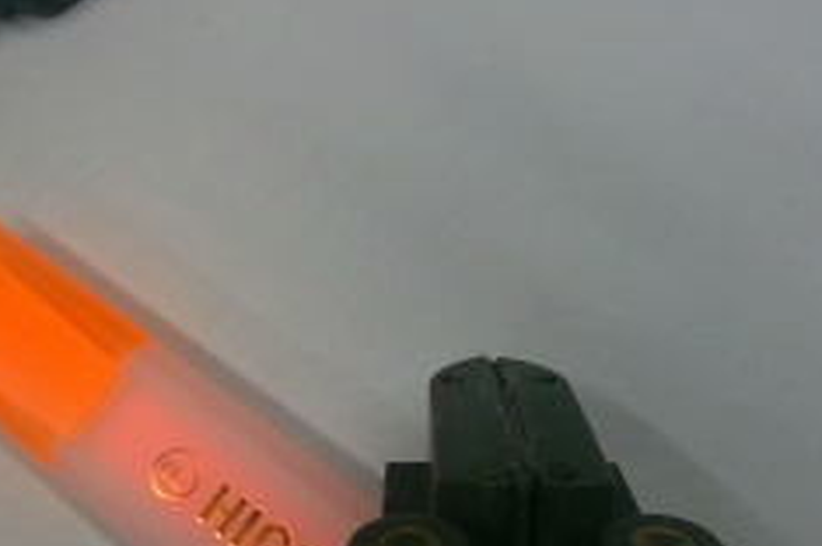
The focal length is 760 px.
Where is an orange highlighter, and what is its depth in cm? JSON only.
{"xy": [124, 428], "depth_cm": 11.9}
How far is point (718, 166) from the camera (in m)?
0.12
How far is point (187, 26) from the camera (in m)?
0.14
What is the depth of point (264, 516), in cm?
11.4
